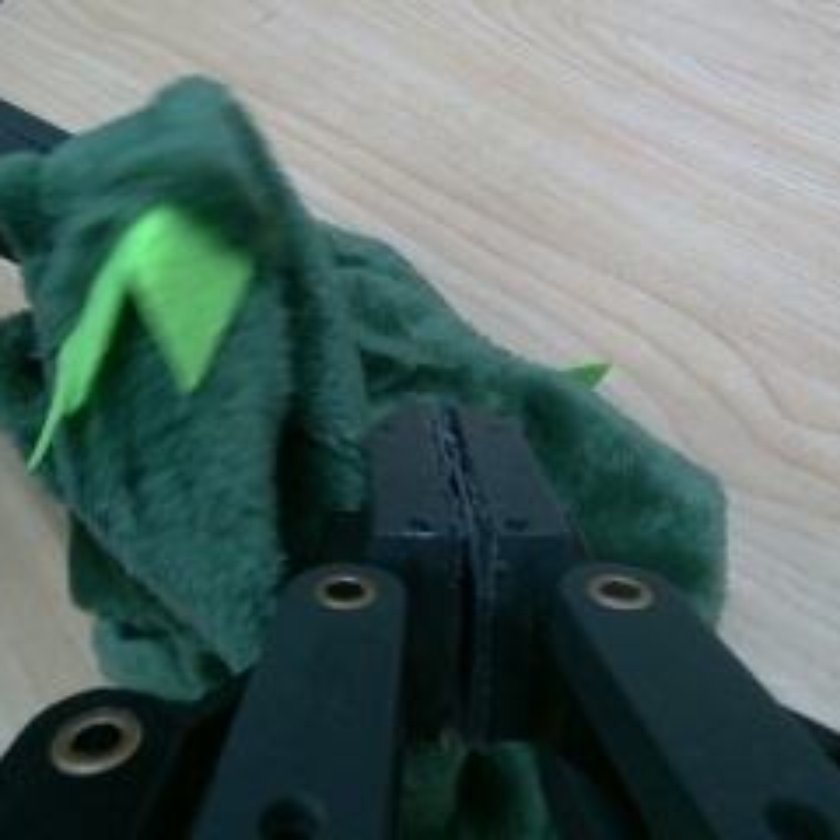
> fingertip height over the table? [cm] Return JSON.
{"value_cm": 7.2}
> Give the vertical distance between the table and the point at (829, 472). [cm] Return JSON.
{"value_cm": 0.0}
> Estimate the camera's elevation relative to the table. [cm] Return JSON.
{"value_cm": 16.8}
